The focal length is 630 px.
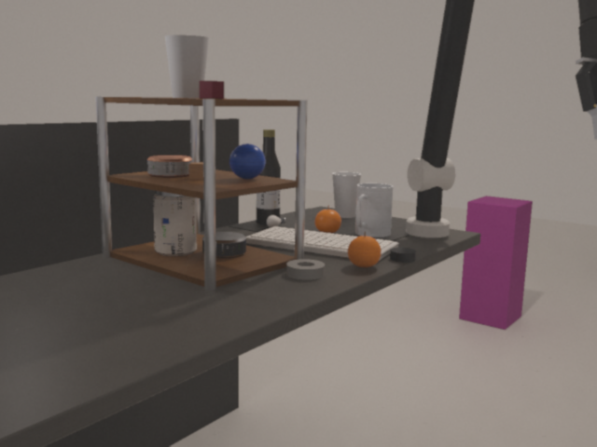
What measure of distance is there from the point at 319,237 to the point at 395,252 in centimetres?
18.4

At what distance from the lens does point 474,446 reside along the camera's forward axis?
1920mm

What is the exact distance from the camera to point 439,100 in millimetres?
1355

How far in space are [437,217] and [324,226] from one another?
262 millimetres

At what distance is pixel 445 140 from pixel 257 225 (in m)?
0.485

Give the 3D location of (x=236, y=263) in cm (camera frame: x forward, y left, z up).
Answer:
(115.2, 11.4, -7.3)

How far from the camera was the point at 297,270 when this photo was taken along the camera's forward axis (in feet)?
3.591

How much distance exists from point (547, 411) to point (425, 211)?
3.697ft

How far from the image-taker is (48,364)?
0.732m

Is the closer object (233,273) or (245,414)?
(233,273)

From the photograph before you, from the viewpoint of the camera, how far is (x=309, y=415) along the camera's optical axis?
2.079m

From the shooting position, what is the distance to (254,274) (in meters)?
1.108

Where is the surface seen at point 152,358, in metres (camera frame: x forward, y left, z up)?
(0.757, 0.177, -0.163)

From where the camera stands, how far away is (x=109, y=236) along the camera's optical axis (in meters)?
1.209

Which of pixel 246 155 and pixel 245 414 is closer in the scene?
pixel 246 155

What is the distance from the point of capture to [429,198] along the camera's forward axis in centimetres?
142.5

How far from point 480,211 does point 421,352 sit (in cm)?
72.1

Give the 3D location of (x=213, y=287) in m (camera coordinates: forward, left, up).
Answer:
(1.024, 0.140, -0.105)

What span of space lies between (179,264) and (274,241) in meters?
0.246

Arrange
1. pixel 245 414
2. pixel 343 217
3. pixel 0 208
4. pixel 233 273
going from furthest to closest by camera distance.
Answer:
pixel 245 414
pixel 343 217
pixel 0 208
pixel 233 273

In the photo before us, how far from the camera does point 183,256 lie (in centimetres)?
119.0

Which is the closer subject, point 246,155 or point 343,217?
point 246,155

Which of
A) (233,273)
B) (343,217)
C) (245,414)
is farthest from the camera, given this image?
(245,414)
